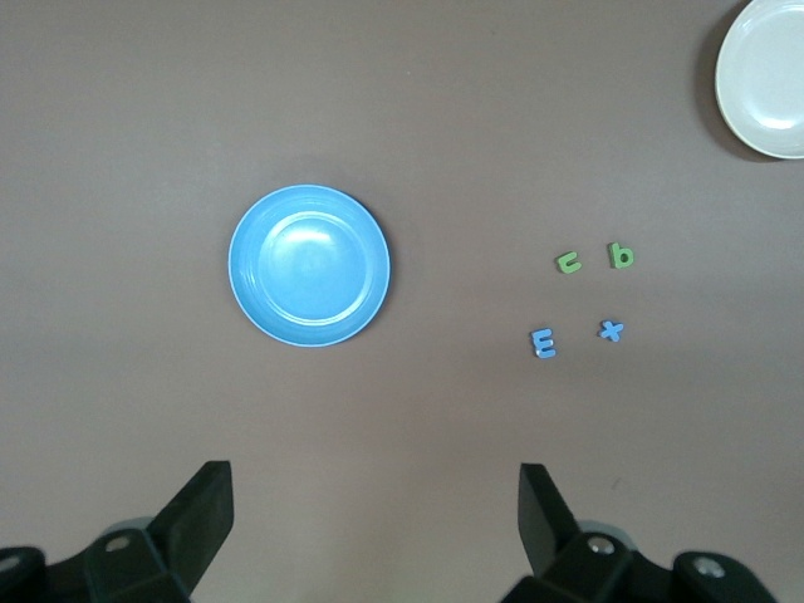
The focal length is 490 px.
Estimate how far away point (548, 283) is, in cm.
62.1
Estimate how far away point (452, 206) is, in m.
0.608
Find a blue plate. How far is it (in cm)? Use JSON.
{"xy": [308, 251], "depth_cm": 61.5}
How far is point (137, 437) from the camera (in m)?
0.661
